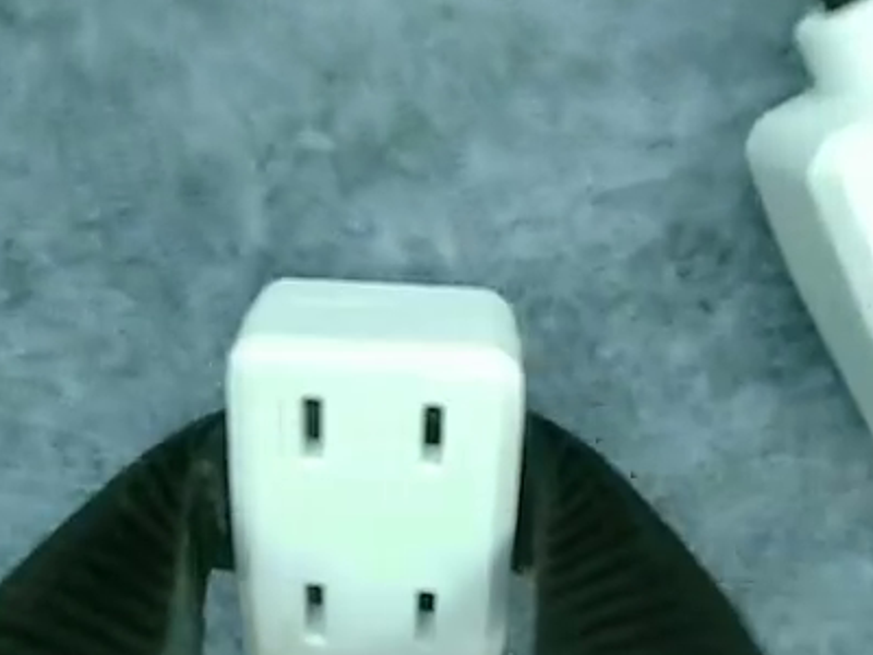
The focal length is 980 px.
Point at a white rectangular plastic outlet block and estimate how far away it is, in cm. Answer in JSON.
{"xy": [378, 394], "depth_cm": 10.4}
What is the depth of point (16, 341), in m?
0.133
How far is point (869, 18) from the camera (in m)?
0.094
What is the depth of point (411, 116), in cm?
11.7
